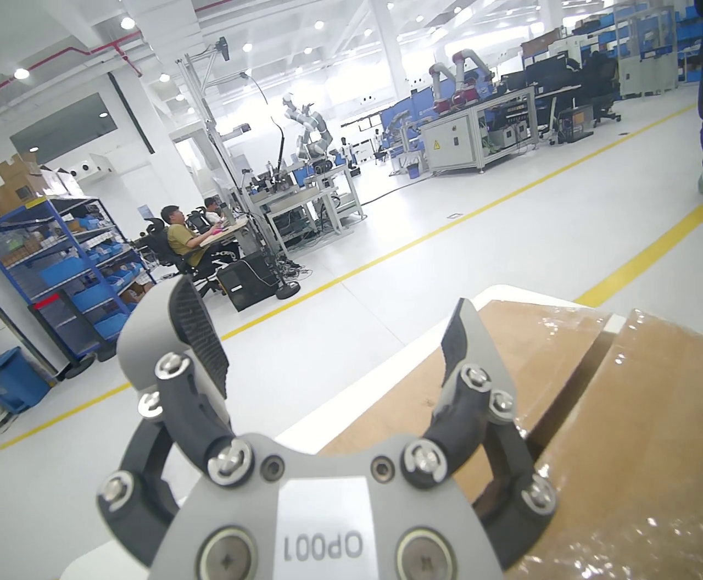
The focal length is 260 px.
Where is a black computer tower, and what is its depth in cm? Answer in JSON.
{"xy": [247, 280], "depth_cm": 260.6}
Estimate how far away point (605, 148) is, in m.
2.830
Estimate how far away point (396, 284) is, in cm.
203.2
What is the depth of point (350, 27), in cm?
523.2
